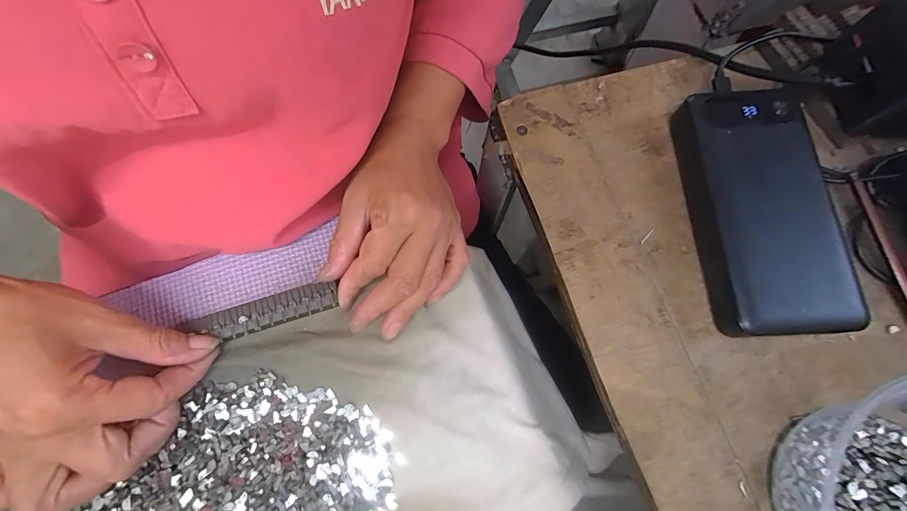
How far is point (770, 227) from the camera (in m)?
0.223
